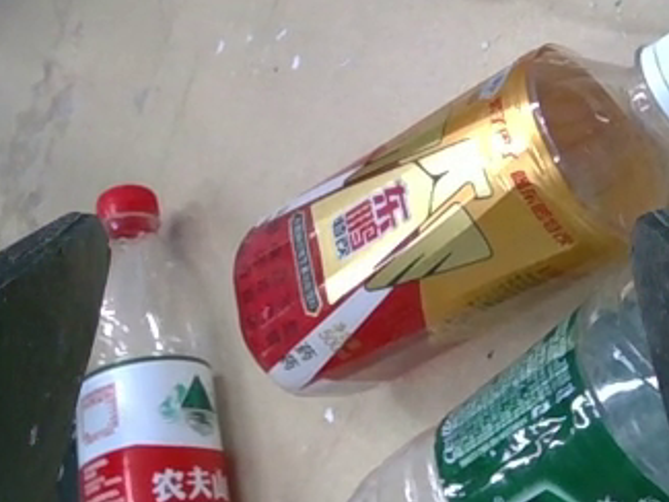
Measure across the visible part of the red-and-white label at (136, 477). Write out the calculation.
Physical span ≈ 6.1 cm
Opposite edges: (80, 484), (227, 467)
Apparent span = √((227 - 80)² + (484 - 467)²) = 148 px
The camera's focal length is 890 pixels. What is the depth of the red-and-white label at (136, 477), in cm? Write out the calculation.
Distance = focal length · physical span / apparent span = 890 · 6.1 / 148 = 36.7 cm
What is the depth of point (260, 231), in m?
0.32
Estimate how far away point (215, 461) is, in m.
0.38
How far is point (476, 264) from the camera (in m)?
0.26
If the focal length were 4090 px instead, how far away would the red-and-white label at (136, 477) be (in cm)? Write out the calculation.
Distance = focal length · physical span / apparent span = 4090 · 6.1 / 148 = 168.6 cm
